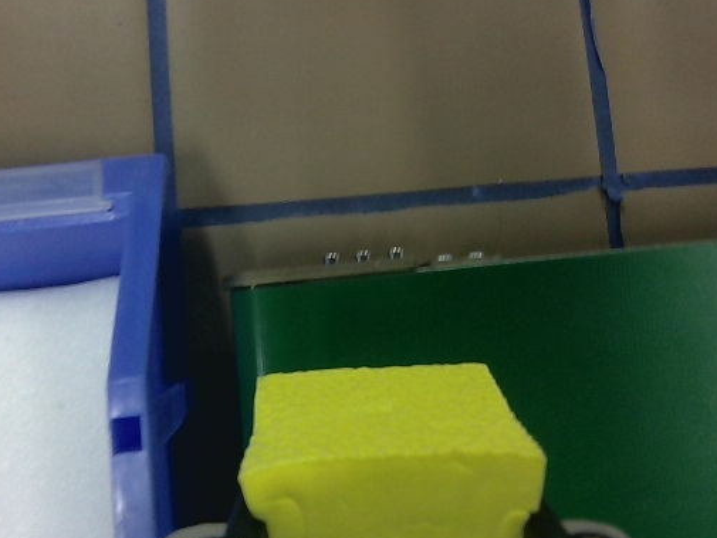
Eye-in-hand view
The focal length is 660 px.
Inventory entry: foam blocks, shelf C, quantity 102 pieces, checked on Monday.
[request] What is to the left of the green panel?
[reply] A blue bin
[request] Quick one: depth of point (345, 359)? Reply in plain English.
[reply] About 26.4 cm from the camera.
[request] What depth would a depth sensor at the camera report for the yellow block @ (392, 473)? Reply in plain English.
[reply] The camera is 12.6 cm from the yellow block @ (392, 473).
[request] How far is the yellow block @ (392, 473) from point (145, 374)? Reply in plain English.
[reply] Roughly 9.9 cm.
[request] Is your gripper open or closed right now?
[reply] Partly open, around a yellow block
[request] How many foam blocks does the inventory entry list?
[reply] The entry lists 102 pieces.
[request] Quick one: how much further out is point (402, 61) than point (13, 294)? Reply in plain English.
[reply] Point (402, 61) is 7.3 cm farther back.
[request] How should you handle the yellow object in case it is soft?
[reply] Grip it gently on both sides so that it isn't squashed or torn.
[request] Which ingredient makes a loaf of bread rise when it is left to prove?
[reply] Yeast
